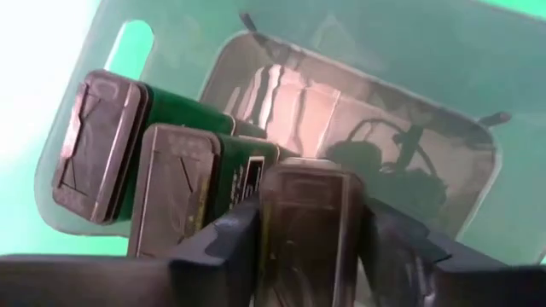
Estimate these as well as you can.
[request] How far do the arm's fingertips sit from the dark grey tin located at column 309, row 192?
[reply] 2.7 cm
